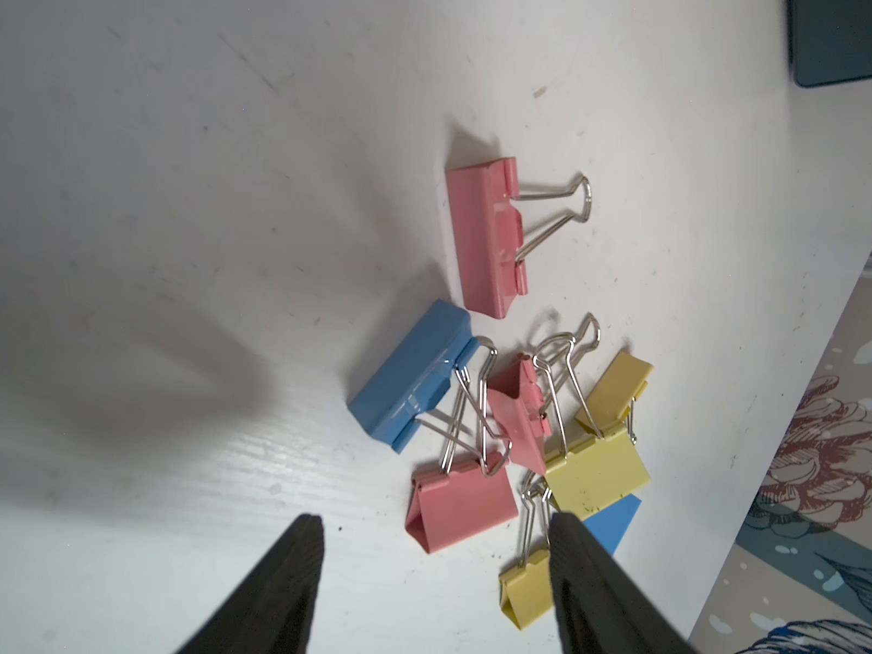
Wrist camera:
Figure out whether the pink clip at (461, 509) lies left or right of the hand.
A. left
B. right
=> B
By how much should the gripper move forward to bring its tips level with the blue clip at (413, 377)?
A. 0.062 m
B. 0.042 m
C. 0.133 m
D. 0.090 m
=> B
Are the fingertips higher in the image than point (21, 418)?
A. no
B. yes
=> A
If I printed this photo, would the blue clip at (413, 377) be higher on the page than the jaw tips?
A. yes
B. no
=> A
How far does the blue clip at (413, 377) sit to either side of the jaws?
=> Left: 0.008 m
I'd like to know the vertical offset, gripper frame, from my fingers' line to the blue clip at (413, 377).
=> Up: 0.015 m
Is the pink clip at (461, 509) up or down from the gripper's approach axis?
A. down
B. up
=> A
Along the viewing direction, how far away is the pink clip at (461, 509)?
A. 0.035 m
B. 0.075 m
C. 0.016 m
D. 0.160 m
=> D
